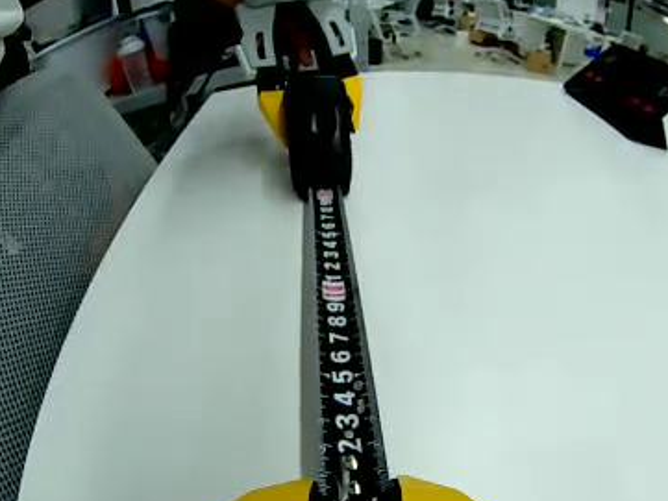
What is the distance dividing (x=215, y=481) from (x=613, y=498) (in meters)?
0.165

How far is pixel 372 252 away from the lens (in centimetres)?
23.3

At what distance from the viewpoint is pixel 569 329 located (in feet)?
0.577

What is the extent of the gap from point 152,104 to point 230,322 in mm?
1135

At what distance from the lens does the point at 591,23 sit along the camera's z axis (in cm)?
407.1

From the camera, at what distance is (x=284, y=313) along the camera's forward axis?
20.0 centimetres

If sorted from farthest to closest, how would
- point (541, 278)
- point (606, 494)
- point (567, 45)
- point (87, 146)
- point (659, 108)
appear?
point (567, 45)
point (659, 108)
point (87, 146)
point (541, 278)
point (606, 494)

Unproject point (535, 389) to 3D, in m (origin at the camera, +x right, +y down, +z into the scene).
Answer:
(0.091, 0.062, 0.153)

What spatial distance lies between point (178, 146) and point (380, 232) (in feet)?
0.935

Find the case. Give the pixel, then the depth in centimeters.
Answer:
(317, 135), 26.3 centimeters

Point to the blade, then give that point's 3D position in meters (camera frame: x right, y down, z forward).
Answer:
[335,352], at (0.001, 0.042, 0.158)

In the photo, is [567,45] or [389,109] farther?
[567,45]

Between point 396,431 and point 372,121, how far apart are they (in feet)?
1.120

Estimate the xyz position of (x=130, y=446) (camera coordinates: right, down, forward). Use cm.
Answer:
(-9.3, 8.5, 14.3)

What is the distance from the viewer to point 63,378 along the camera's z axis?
0.172 meters

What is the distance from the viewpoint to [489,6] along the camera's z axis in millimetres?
4276

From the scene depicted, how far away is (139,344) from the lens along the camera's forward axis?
0.189 m

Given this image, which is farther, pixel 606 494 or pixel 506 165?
pixel 506 165

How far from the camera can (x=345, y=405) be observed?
13.3cm
